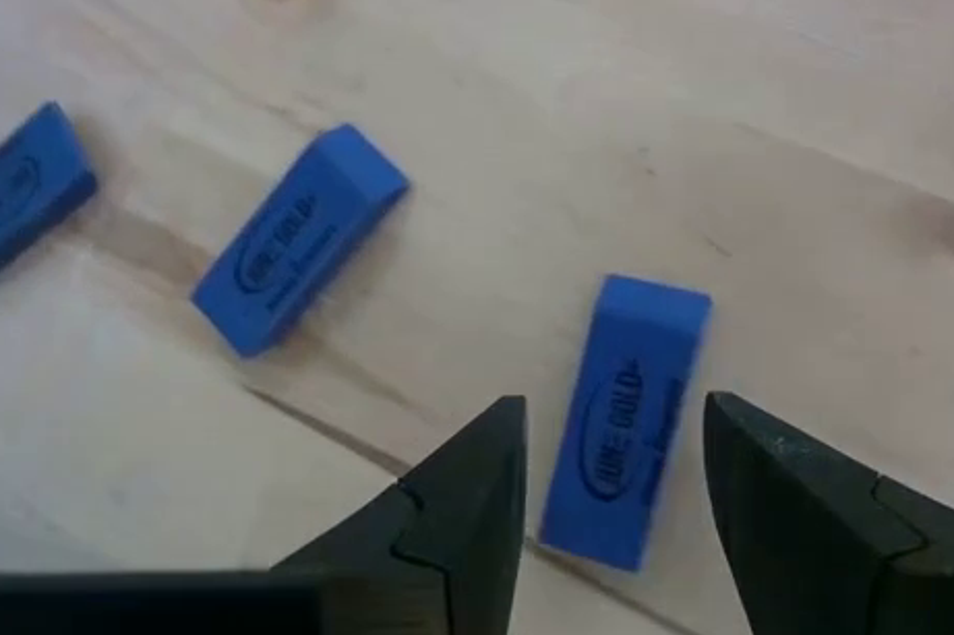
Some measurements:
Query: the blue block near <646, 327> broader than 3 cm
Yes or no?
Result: no
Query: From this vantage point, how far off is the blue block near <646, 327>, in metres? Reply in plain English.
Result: In camera coordinates, the blue block near <646, 327> has a depth of 0.116 m.
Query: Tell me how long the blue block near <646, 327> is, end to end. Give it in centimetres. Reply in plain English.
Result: The longest measurement of the blue block near <646, 327> is around 4.9 cm.
